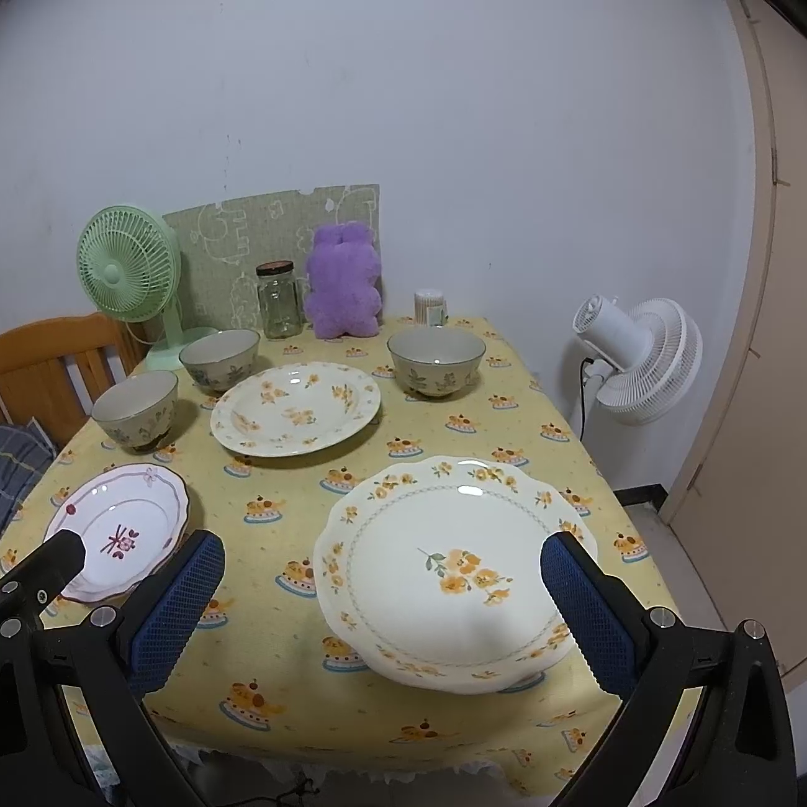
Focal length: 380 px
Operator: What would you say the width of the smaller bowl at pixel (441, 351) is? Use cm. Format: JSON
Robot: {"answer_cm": 10.4}
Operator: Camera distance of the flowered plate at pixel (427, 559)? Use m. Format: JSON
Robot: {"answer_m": 0.293}
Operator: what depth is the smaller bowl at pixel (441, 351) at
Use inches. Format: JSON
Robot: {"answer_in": 20.8}
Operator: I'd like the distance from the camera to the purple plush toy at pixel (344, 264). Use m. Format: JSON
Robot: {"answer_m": 0.633}
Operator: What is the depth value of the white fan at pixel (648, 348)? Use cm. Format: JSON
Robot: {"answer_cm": 61.1}
